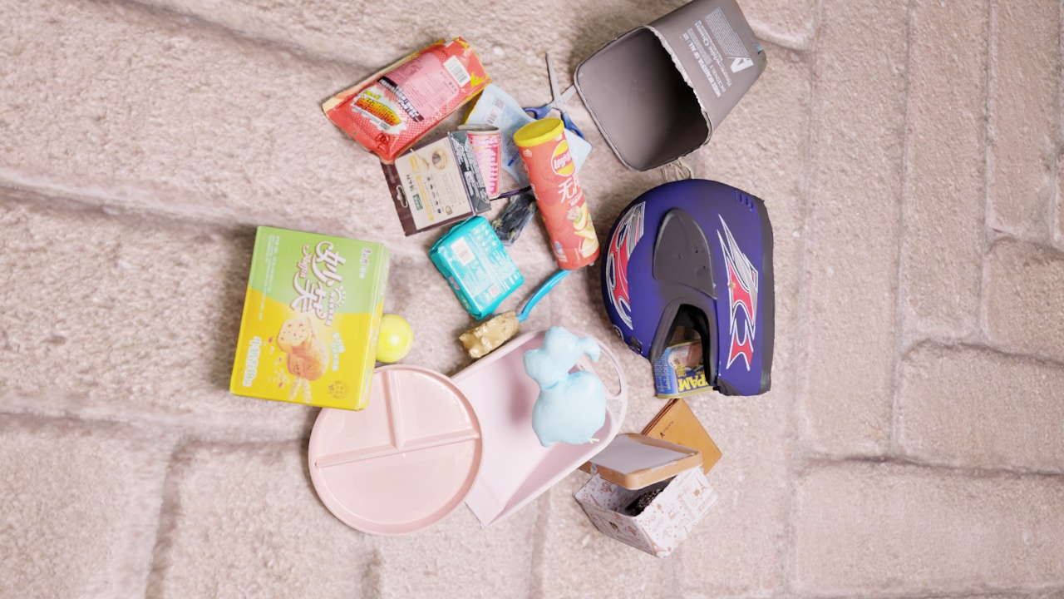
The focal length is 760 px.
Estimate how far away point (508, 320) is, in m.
1.08
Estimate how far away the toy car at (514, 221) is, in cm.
111.3
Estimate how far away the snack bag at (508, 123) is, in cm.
111.8
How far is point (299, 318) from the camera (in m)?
0.91
